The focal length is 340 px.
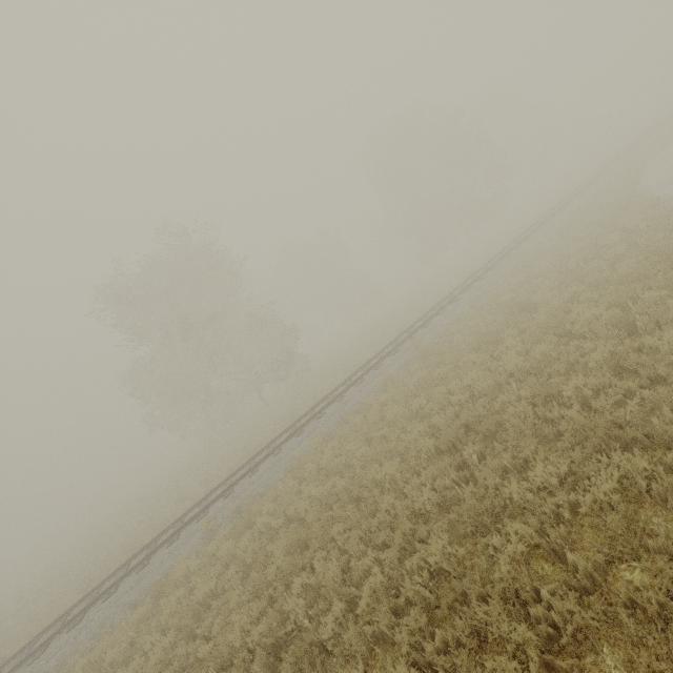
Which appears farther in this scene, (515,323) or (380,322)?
(380,322)

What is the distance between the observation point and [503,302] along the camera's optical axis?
13.2 metres

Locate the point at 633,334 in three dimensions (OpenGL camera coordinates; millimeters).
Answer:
(6594, 35, -7469)

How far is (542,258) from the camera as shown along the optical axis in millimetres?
16328

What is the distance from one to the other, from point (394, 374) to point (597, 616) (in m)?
10.8

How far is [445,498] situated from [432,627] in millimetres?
2113

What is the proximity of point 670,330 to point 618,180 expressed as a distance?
817 inches

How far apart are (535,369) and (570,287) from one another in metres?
3.75

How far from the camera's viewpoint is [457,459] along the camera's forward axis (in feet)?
22.9

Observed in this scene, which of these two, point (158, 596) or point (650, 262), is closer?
point (650, 262)

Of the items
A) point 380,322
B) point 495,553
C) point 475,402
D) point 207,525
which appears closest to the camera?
point 495,553

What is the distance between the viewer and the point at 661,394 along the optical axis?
16.8 ft

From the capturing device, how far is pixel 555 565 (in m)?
4.36

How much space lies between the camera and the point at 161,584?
10.3 meters

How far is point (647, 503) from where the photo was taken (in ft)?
14.2

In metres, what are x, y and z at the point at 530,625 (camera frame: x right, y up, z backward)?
(2.29, -3.40, -3.96)

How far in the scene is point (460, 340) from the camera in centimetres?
1334

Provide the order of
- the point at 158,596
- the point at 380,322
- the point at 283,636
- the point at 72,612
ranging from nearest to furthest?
the point at 283,636 → the point at 158,596 → the point at 72,612 → the point at 380,322

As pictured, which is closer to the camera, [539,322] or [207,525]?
[539,322]

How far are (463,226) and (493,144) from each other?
22015mm
